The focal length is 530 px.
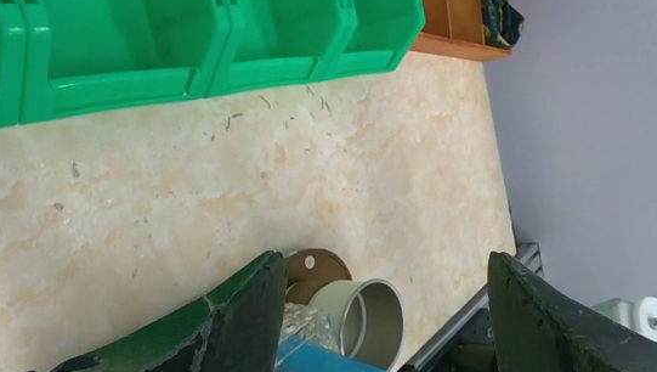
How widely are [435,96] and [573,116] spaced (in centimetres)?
25.2

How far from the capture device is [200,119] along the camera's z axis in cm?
43.0

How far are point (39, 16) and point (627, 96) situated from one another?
2.357ft

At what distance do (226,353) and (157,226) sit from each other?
32.0 cm

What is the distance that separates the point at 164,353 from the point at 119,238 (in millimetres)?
322

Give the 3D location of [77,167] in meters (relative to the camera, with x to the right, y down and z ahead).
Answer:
(-0.164, -0.012, 0.362)

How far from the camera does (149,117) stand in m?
0.40

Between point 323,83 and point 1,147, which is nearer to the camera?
point 1,147

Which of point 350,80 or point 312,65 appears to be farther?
point 350,80

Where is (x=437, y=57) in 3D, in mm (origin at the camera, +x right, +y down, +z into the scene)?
(145, -169, 685)

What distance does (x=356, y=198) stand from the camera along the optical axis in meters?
0.56

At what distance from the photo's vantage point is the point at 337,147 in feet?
1.77

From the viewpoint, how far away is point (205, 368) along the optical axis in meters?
0.09

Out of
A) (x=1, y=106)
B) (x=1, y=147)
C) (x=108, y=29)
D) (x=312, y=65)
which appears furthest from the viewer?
(x=312, y=65)

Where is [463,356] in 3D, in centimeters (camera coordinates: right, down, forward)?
(17.1, 21.7, 64.6)

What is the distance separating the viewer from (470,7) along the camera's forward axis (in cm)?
67.6

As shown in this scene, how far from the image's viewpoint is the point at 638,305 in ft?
0.75

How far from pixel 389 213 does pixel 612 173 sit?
398mm

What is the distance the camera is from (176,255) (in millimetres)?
409

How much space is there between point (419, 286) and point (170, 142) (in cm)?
35.5

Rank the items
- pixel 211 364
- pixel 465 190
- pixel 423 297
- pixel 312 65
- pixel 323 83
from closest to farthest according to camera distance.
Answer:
1. pixel 211 364
2. pixel 312 65
3. pixel 323 83
4. pixel 423 297
5. pixel 465 190

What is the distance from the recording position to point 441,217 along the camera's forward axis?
67.3 centimetres

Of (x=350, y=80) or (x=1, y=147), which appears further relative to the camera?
(x=350, y=80)
